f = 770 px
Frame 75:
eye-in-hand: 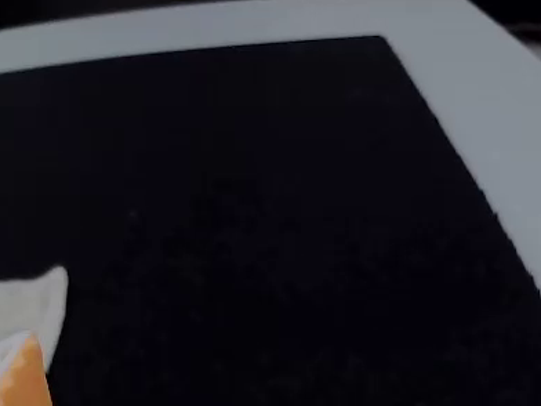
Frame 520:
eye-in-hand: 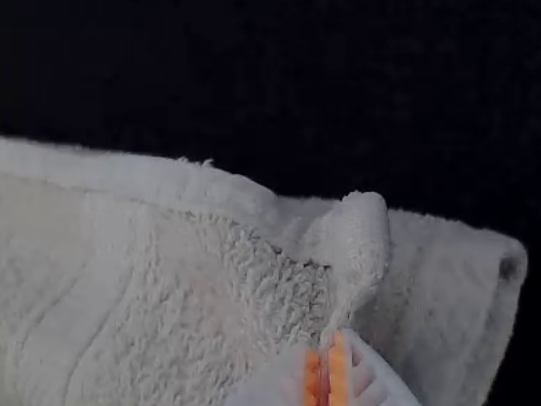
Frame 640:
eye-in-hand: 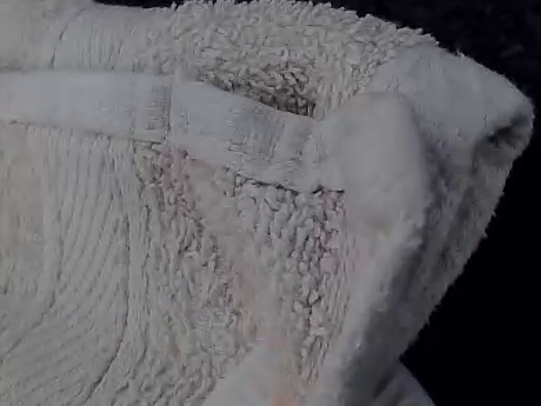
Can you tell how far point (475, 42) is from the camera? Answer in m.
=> 0.111 meters
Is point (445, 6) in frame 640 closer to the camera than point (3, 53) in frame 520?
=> Yes
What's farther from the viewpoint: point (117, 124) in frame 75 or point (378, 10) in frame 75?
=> Point (378, 10) in frame 75
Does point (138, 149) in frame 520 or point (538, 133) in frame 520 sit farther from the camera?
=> Point (138, 149) in frame 520
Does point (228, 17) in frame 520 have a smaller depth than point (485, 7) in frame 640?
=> No
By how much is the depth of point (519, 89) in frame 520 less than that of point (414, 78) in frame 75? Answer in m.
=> 0.598 meters
